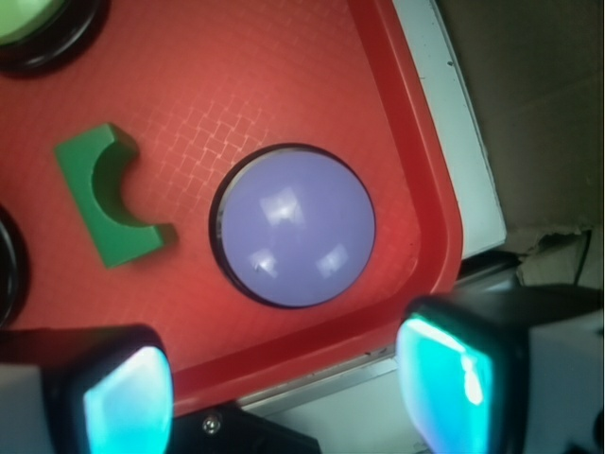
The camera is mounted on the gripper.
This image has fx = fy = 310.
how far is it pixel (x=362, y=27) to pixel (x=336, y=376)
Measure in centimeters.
Best guess: 19.8 cm.
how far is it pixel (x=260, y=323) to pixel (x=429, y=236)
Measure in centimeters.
Best guess: 10.8 cm.
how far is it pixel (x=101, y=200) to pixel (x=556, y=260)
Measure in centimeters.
Best guess: 24.6 cm.
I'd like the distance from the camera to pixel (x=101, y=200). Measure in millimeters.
Maybe 138 mm.
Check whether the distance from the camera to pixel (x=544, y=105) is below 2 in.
Nope.
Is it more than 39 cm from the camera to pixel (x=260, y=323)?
Nope.
